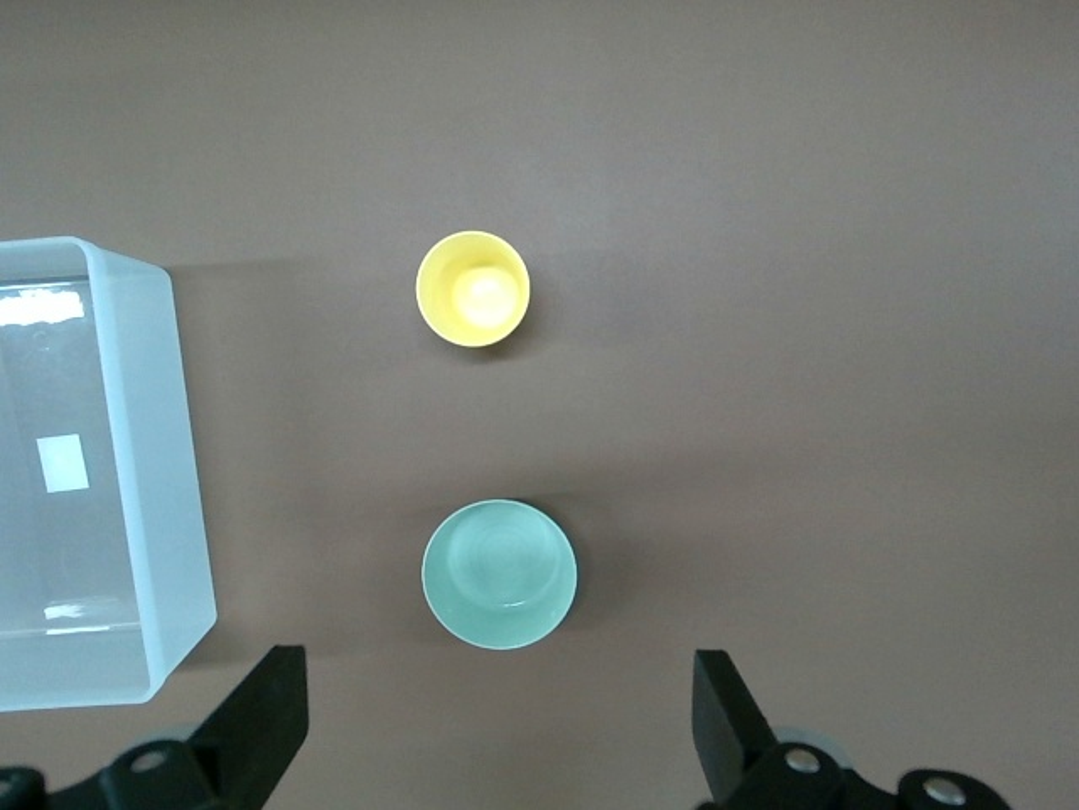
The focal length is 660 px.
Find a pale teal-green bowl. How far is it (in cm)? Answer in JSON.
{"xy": [499, 566], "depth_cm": 55.9}
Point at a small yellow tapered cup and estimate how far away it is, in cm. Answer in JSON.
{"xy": [474, 277], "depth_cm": 51.4}
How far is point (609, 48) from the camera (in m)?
0.493
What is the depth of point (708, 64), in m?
0.493
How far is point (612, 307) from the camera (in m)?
0.524
